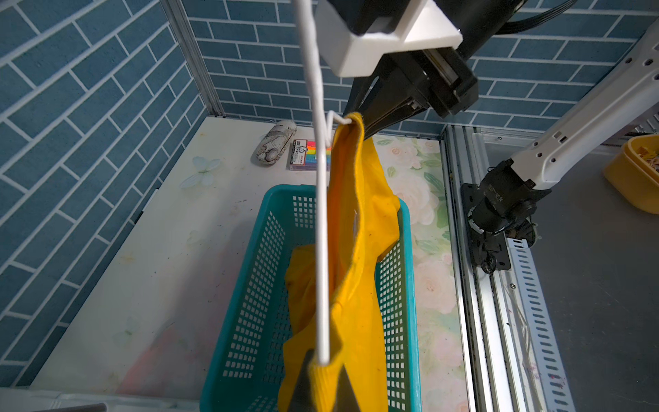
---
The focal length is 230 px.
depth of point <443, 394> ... 36.0 cm.
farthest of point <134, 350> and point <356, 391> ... Point <134, 350>.
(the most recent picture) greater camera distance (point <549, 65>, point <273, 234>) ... Point <549, 65>.
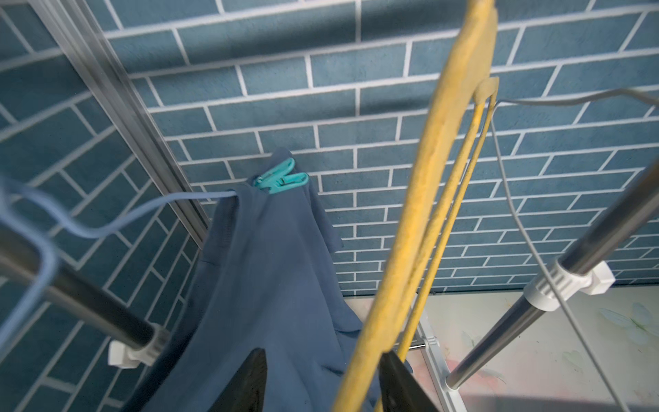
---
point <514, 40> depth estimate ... 26.5 cm.
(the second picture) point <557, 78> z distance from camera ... 28.8 cm.
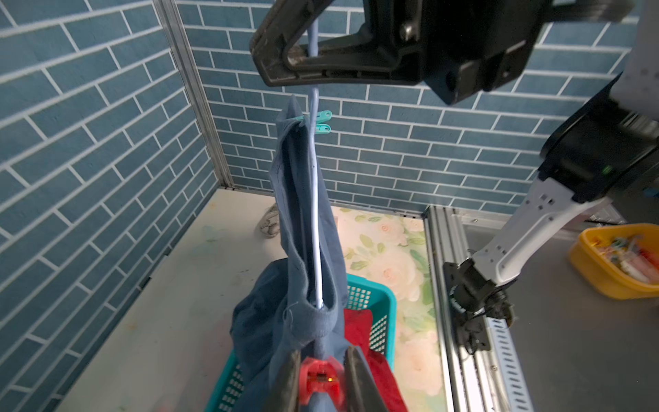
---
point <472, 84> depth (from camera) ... 9.6 cm.
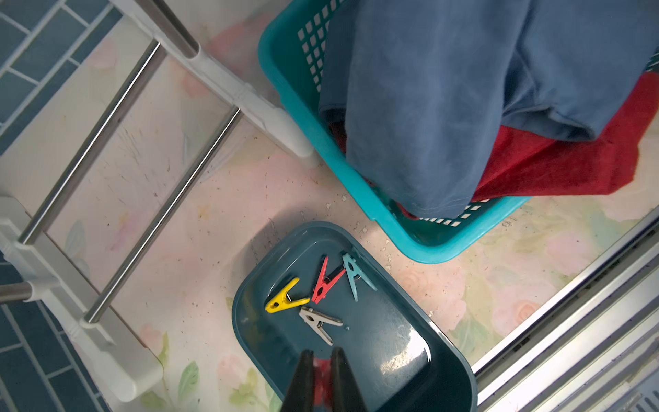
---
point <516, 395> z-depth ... 26.8 cm.
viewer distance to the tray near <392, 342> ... 28.1 cm.
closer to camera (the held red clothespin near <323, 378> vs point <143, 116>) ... The held red clothespin near <323, 378>.
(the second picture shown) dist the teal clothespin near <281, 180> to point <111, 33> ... 28.2 cm.
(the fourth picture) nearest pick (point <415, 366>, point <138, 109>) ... Point <415, 366>.
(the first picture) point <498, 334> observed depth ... 40.1 cm.
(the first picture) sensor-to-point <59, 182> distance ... 39.2 cm.
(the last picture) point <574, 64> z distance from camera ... 12.8 cm.
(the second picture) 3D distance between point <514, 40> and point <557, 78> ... 8.1 cm.
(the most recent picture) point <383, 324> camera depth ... 28.3 cm.
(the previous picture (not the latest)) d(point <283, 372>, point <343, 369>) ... 2.4 cm.
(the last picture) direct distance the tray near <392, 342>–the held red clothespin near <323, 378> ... 23.3 cm.
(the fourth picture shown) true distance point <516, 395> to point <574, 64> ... 31.8 cm.
